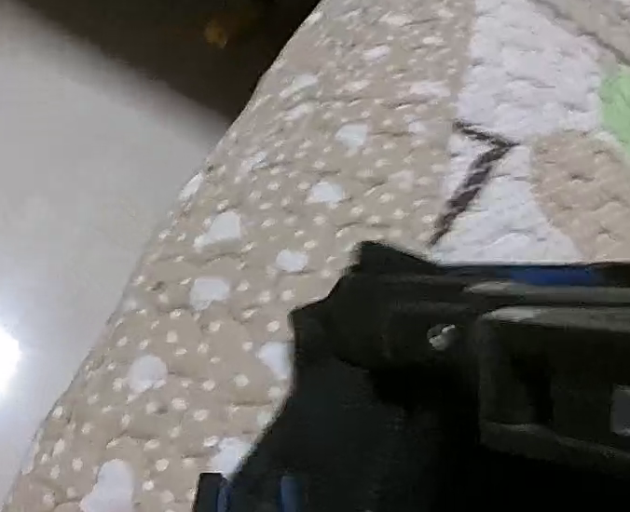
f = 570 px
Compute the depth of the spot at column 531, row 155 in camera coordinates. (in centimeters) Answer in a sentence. From where the picture was taken, the spot at column 531, row 155 is about 21.1 centimeters away.
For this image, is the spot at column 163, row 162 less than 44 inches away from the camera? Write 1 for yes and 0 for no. 1
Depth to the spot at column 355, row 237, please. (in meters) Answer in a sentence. Relative to the camera, the spot at column 355, row 237 sits at a depth of 0.181 meters.
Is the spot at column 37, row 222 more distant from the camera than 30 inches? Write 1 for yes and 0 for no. 0
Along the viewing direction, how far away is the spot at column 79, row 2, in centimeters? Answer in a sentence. Measured from the camera, the spot at column 79, row 2 is 64.3 centimeters away.
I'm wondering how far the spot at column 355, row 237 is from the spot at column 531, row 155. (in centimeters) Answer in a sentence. Taking depth into account, the spot at column 531, row 155 and the spot at column 355, row 237 are 8.5 centimeters apart.
